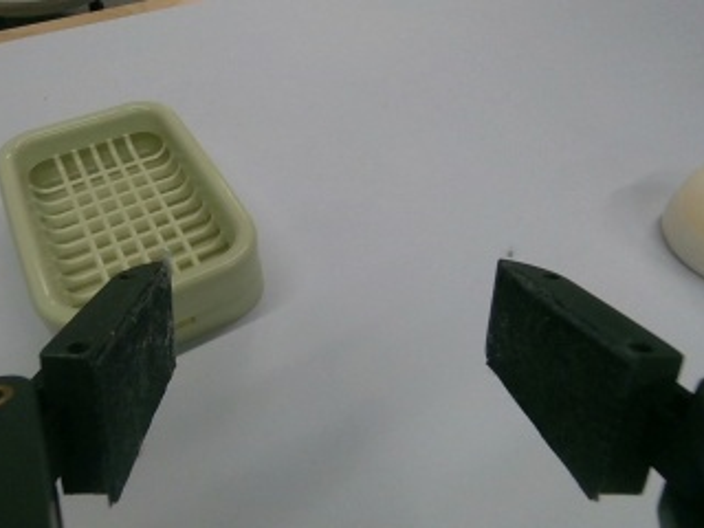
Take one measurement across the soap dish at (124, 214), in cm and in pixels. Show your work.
Actual span: about 8.3 cm
Edge pixels: (25, 264), (238, 201)
Span in pixels = sqrt((238 - 25)^2 + (264 - 201)^2) = 222 px
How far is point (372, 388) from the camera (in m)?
0.18
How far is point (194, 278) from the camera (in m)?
0.17
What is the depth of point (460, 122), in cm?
28.7
